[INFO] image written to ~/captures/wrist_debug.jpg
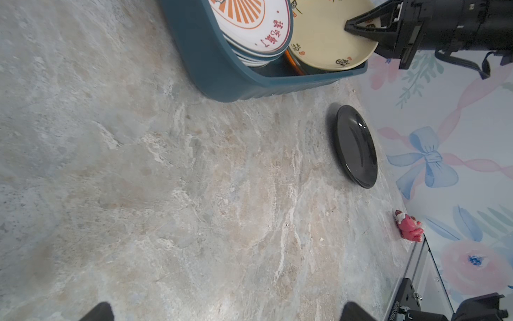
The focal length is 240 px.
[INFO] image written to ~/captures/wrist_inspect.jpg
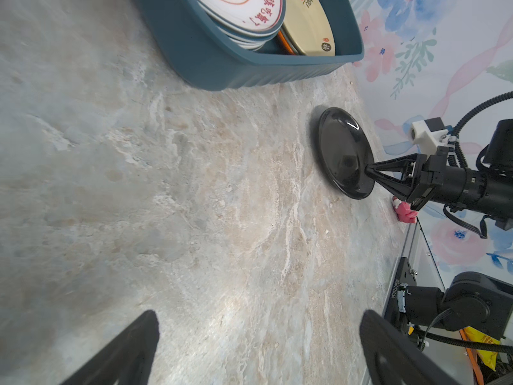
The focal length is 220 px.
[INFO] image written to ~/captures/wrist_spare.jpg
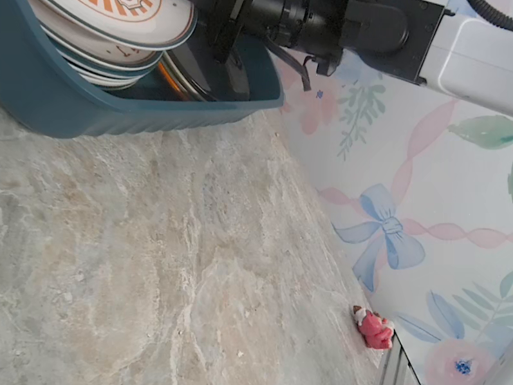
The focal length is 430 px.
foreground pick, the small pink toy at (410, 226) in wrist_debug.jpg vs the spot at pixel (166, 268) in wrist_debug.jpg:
the spot at pixel (166, 268) in wrist_debug.jpg
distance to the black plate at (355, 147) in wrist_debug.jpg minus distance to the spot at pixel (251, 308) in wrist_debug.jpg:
0.246 metres
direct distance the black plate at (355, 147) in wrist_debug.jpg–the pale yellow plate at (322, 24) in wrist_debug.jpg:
0.210 metres
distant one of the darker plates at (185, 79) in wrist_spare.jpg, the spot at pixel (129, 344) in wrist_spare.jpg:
the darker plates at (185, 79) in wrist_spare.jpg
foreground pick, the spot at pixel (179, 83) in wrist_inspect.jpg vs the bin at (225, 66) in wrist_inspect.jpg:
the bin at (225, 66) in wrist_inspect.jpg
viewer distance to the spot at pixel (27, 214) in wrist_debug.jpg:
0.130 metres
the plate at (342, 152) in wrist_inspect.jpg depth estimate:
0.378 metres
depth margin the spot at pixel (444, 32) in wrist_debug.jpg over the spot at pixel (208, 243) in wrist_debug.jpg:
0.130 metres
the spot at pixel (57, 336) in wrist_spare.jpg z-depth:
0.242 metres
